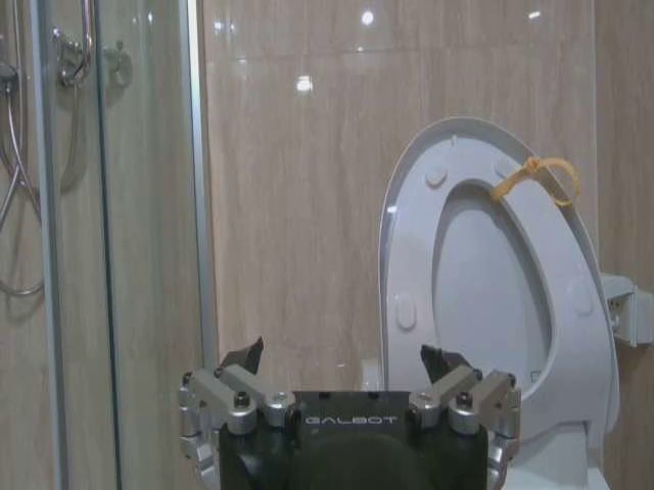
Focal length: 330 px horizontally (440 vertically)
What's the 3D distance the spot at (x=24, y=50) to the spot at (x=636, y=207)? -> 1.58m
Could you work out the distance between the spot at (x=548, y=226) and the spot at (x=175, y=289)? -> 0.79m
Where along the depth axis is the spot at (x=636, y=207), counting from the camera? -> 0.80m
Tell me the distance from the viewpoint to the spot at (x=24, y=50). -> 0.87m
How much distance separates the camera from the spot at (x=548, y=226)? -> 0.59m
Camera distance of the spot at (x=175, y=289)? -> 0.78m
What depth does the camera see the spot at (x=252, y=106) at? -> 0.92m
Measure how far the spot at (x=252, y=106) and the spot at (x=485, y=65) are from each other. -> 0.64m
